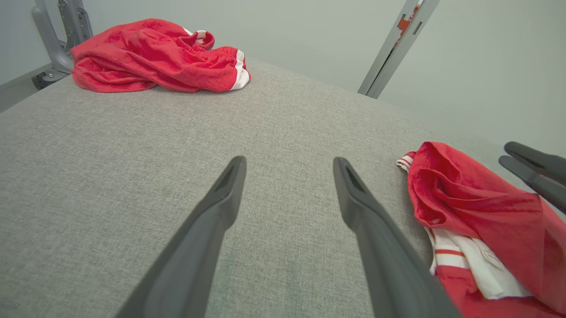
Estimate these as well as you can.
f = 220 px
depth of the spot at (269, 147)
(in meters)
About 0.238 m from the camera.
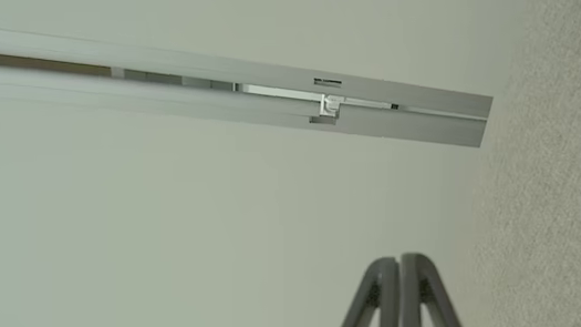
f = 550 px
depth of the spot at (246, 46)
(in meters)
About 0.714 m from the camera.
